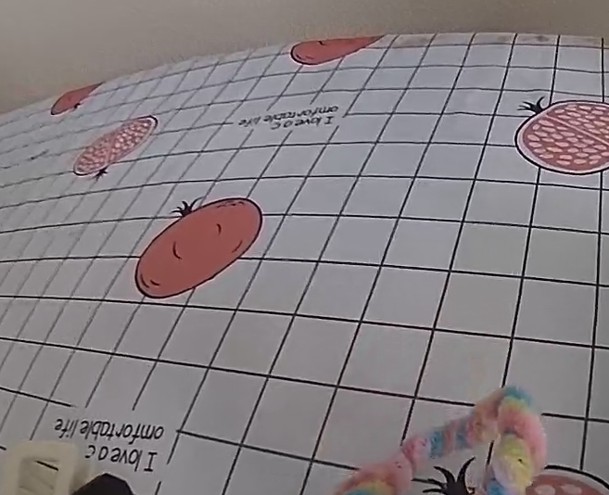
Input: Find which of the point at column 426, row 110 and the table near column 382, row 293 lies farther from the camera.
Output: the point at column 426, row 110
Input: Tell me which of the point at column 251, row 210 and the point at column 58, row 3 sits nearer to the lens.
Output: the point at column 251, row 210
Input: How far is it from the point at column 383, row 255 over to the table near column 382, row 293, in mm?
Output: 22 mm
